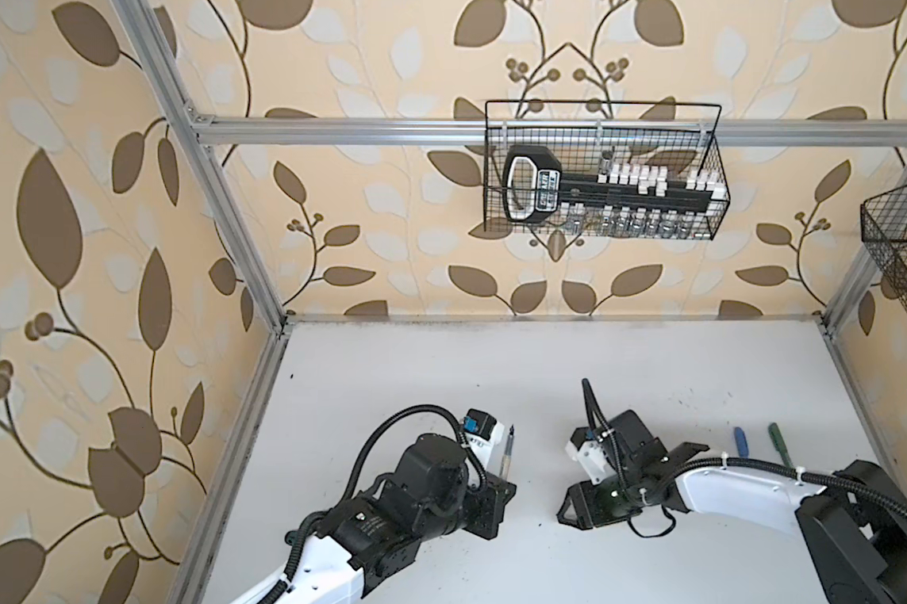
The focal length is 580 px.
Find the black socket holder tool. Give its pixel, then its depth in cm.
(535, 189), 85.3 cm
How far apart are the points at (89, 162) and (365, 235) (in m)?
0.44
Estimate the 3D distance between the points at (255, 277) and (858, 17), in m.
1.10
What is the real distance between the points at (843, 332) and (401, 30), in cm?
102.9
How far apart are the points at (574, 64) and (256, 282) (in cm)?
73.7
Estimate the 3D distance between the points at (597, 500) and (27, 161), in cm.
80.1
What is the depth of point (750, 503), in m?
0.58
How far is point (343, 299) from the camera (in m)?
1.23
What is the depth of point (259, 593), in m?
0.49
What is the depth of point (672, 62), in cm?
86.2
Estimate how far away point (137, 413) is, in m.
0.83
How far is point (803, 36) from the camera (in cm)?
83.3
